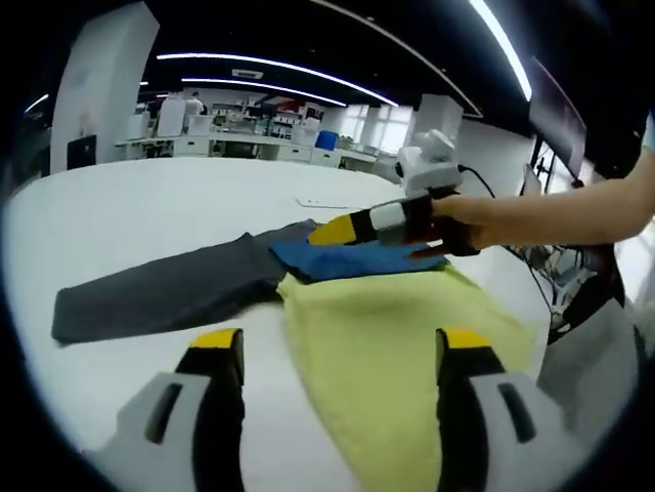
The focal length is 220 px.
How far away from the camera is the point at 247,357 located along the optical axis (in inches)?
6.11

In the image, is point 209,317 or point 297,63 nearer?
point 209,317

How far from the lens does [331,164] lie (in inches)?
100.78

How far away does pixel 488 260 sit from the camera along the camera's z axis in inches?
19.97

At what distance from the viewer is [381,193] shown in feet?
2.863

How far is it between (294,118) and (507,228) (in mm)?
6664

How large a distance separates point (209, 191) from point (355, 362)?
0.507 meters

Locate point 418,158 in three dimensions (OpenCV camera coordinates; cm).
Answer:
(9.3, -9.5, 22.4)

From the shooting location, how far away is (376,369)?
17.4 centimetres

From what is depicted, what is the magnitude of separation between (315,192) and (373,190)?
0.325 metres

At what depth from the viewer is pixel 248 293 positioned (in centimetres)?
22.1

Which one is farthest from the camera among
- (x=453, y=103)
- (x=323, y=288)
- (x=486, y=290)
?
(x=453, y=103)

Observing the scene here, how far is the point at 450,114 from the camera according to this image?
3532 millimetres

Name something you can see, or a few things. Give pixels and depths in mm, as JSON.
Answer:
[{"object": "grey sleeve", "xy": [164, 292], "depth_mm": 176}, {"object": "white table", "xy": [154, 215], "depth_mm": 301}, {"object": "white paper strip", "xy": [328, 202], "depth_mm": 580}]

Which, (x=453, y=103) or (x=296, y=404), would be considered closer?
(x=296, y=404)

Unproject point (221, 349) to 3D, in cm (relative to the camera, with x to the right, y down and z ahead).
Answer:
(-5.5, 5.1, 8.3)

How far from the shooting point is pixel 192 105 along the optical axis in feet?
9.132

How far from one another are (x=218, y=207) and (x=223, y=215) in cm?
4.5
